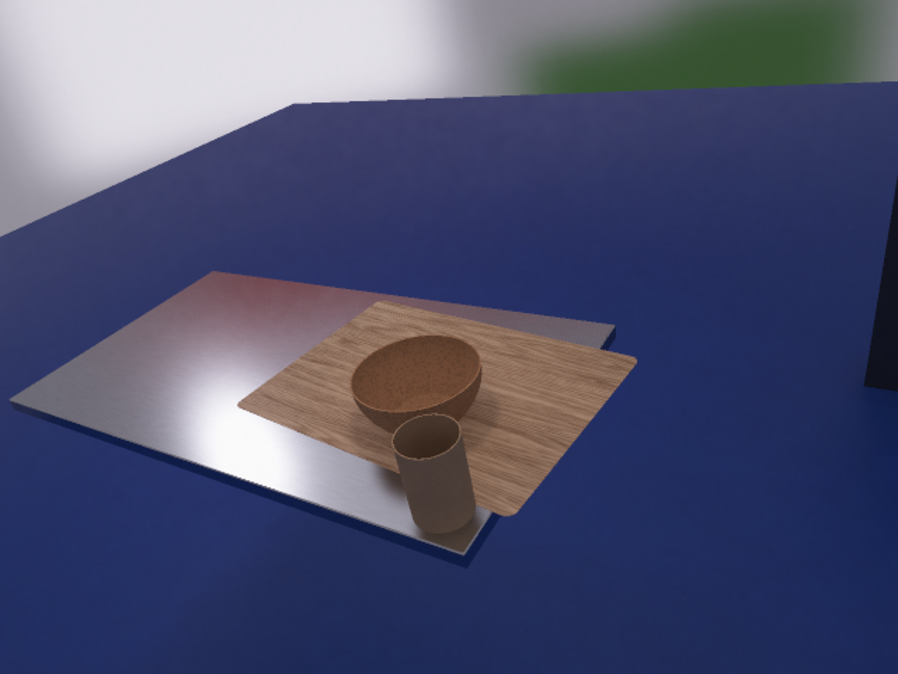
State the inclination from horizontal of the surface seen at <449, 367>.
59°
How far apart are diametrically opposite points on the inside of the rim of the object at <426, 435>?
89 millimeters
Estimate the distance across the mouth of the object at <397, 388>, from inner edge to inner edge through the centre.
209 millimeters
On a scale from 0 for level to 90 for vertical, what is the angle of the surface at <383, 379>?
61°
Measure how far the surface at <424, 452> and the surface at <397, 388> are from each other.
248 millimeters
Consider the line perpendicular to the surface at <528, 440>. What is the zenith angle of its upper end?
0°
